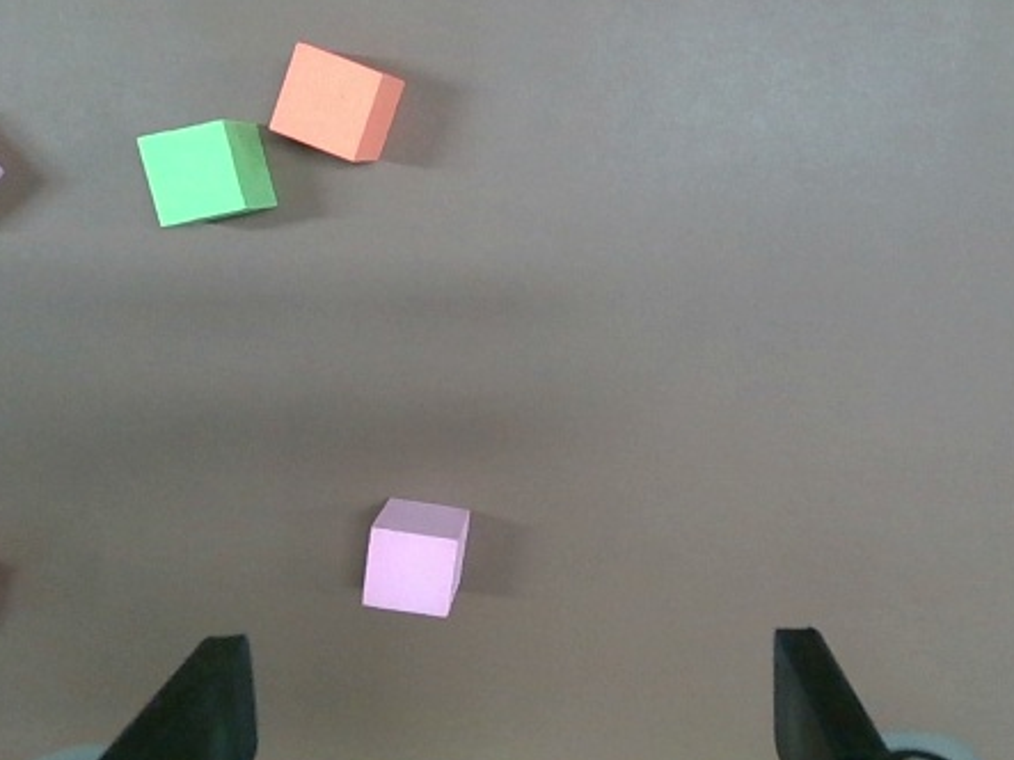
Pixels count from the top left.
(1) Measuring sideways from the orange block at pixel (x=337, y=101), which edge of the frame, right or left, could a ruler reach only in the longest distance?
Solution: right
(2) To put the orange block at pixel (x=337, y=101) dead centre, is aiming the camera a bit more to the right the correct fix?
Solution: no
